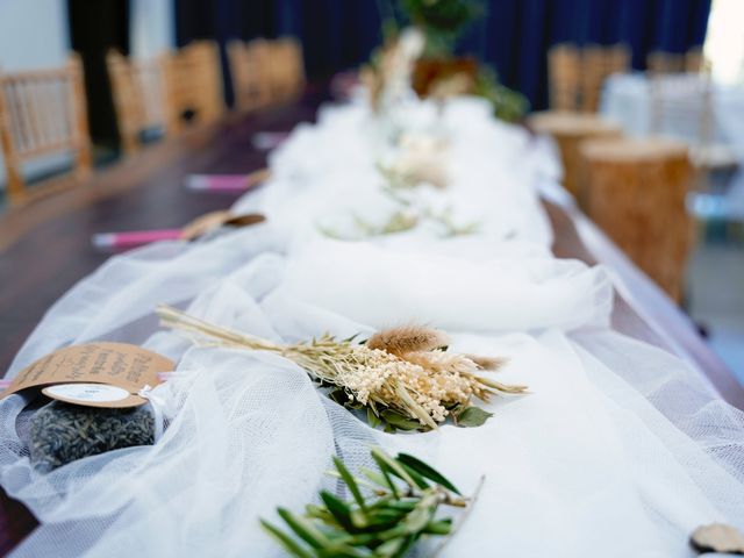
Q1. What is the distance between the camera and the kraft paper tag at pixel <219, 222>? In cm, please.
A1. Around 142.7 cm

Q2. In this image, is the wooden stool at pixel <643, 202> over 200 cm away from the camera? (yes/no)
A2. Yes

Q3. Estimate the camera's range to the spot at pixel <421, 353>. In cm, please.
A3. Around 98.3 cm

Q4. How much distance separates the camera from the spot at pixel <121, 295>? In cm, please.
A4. Around 122.1 cm

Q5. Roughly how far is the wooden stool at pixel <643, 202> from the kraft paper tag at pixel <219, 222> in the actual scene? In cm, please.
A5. Around 174.0 cm

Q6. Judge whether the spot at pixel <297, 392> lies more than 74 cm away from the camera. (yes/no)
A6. Yes

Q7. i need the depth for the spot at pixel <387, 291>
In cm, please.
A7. Around 109.2 cm

